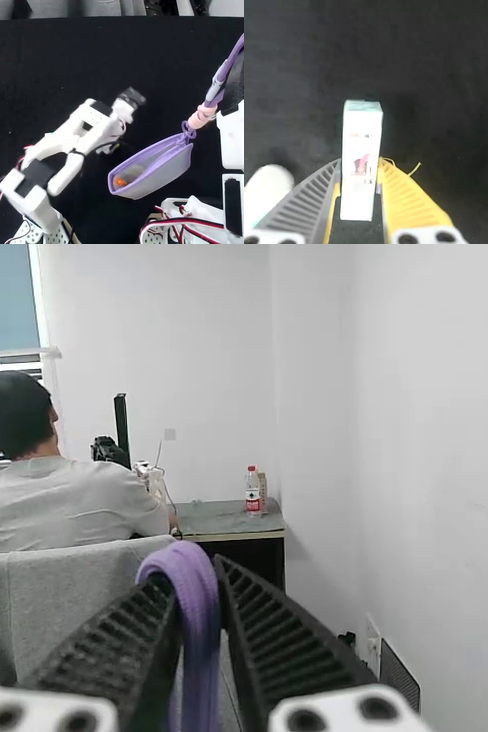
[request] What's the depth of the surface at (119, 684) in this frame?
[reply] It's roughly 8.7 cm from the lens.
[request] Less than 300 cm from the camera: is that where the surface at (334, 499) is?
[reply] yes
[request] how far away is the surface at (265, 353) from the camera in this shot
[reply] Roughly 207.0 cm.
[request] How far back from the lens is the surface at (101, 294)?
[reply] The depth is 208.0 cm.
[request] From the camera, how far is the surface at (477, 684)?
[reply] It's roughly 95.4 cm from the lens.
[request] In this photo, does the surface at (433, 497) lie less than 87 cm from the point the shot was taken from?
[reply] no
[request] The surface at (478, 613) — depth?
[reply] Roughly 93.8 cm from the viewpoint.
